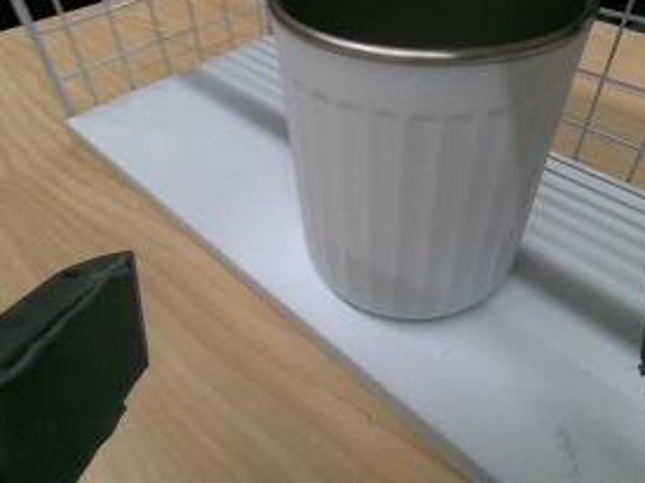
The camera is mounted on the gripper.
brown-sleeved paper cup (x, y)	Not visible.
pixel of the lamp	Can't see any lamp.
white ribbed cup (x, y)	[428, 132]
